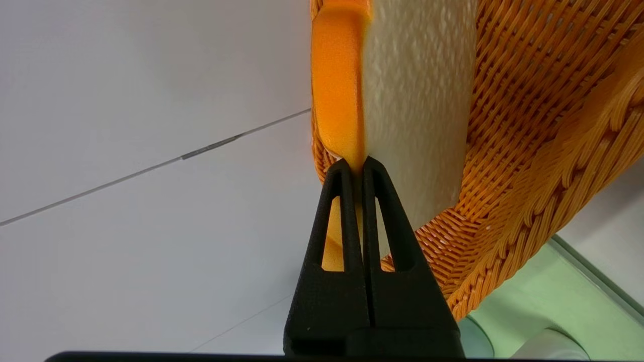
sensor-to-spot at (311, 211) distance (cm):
43
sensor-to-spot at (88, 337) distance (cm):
36
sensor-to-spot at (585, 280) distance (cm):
22
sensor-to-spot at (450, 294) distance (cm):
21
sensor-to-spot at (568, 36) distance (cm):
17
